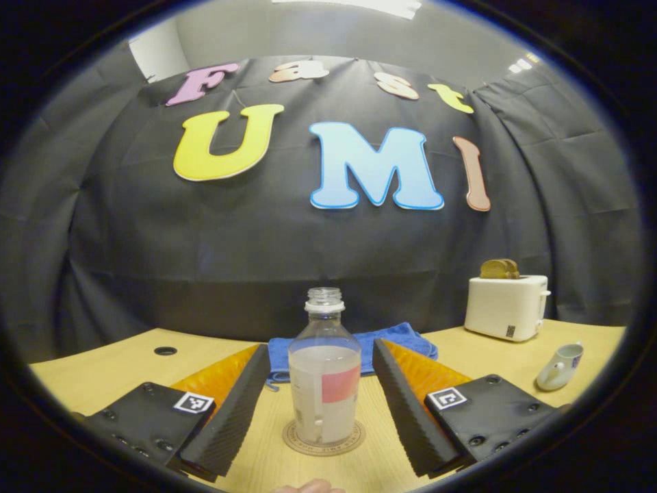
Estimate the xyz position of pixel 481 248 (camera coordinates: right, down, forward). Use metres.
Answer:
(0.490, 0.004, 0.575)

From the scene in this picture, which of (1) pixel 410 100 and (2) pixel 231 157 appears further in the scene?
(1) pixel 410 100

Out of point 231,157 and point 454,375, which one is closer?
point 454,375

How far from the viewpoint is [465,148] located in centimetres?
62.5

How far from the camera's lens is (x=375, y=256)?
529 millimetres

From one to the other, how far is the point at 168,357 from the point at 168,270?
26.4cm

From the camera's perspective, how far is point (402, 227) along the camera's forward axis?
548 mm

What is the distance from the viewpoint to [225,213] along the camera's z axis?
50.0cm

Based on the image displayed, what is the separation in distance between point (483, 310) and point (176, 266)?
81.2cm

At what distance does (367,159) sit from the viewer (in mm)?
562

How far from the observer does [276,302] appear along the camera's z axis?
19.45 inches

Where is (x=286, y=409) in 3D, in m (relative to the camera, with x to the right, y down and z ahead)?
(-0.053, 0.257, 0.218)

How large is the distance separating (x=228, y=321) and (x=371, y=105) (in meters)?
0.885

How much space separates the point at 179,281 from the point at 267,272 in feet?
0.818

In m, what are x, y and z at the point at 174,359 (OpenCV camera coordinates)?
(-0.323, 0.274, 0.321)

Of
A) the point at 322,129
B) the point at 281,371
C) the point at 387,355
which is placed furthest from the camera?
the point at 322,129

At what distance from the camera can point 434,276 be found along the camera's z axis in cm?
54.6

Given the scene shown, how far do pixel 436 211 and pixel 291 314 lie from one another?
50.2 centimetres

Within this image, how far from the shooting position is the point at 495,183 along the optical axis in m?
0.627

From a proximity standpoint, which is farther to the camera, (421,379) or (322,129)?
(322,129)

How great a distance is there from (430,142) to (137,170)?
99.7 centimetres

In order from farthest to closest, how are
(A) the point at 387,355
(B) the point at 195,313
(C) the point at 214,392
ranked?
(B) the point at 195,313
(A) the point at 387,355
(C) the point at 214,392

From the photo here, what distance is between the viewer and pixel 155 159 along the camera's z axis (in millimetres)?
491
